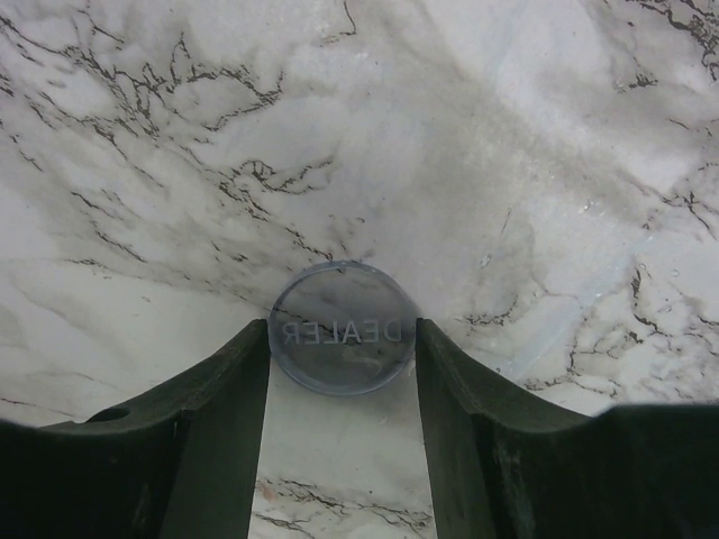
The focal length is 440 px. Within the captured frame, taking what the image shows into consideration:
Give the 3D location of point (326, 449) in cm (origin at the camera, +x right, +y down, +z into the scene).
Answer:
(-1.4, 7.0, 17.2)

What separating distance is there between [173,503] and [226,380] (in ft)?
0.099

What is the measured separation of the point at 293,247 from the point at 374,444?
0.085 m

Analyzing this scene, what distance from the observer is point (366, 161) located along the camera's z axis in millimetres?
132

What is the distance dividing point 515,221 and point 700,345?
0.283ft

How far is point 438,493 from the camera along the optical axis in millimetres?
117

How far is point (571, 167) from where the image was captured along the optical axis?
0.438ft

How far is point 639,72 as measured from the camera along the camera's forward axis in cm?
12.4

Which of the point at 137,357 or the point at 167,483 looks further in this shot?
the point at 137,357

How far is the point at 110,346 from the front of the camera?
15.5cm

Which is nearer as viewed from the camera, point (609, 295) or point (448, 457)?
point (448, 457)

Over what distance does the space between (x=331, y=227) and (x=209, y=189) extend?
3.9 cm

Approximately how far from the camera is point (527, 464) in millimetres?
54

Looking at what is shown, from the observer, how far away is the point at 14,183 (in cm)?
13.4

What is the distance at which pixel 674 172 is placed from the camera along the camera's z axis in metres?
0.134

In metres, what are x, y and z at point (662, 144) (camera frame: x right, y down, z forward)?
(0.090, -0.038, 0.131)

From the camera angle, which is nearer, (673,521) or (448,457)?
(673,521)
